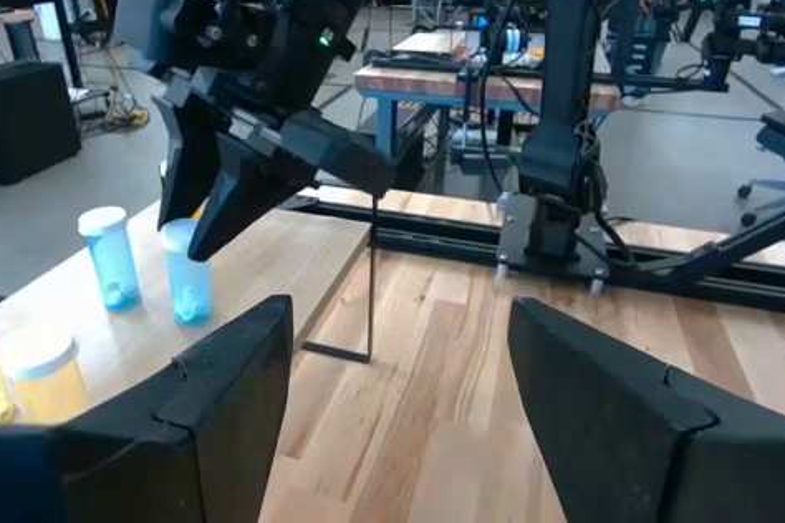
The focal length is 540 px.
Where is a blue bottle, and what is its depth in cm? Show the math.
Location: (103, 222)
Opposite edges: (100, 207), (117, 310)
Span in the image = sqrt((117 - 100)^2 + (310 - 207)^2) = 104 px
Real span: about 6.6 cm
Depth = focal length * real span / span in the image = 540 * 6.6 / 104 = 34.3 cm
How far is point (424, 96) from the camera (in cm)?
160.7
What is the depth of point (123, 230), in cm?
32.2
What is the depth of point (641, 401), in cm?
6.5
